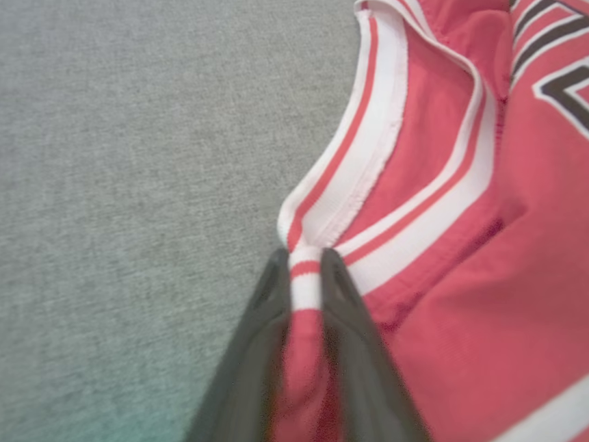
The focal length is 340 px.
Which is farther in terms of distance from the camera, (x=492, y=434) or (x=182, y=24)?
(x=182, y=24)

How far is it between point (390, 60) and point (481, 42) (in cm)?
3.8

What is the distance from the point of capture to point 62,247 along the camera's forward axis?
0.320ft

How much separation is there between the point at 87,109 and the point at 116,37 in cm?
4.7

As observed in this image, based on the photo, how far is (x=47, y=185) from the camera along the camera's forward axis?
0.11 m

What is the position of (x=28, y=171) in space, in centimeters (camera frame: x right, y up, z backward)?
(-8.7, 1.6, -11.0)

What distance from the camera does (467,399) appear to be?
0.07 metres

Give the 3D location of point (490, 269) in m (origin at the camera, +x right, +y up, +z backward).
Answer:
(0.050, -0.012, -0.083)

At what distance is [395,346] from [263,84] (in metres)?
0.11

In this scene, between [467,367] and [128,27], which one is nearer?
[467,367]

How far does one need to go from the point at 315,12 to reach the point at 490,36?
0.270ft

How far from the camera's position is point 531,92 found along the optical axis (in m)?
0.10

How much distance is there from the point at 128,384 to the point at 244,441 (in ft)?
0.14

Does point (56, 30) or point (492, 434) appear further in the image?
point (56, 30)

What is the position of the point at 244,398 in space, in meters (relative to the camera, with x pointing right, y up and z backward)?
(-0.009, -0.032, -0.060)

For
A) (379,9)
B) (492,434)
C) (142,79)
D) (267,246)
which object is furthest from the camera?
(379,9)

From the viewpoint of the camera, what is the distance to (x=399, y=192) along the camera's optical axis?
0.11 m

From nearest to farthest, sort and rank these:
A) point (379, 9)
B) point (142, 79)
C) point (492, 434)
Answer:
point (492, 434), point (142, 79), point (379, 9)

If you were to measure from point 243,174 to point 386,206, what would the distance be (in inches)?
1.91

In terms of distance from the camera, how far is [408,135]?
0.12 meters

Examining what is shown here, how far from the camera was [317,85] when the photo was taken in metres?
0.14

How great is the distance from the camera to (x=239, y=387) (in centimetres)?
6.2

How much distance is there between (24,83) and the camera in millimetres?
130
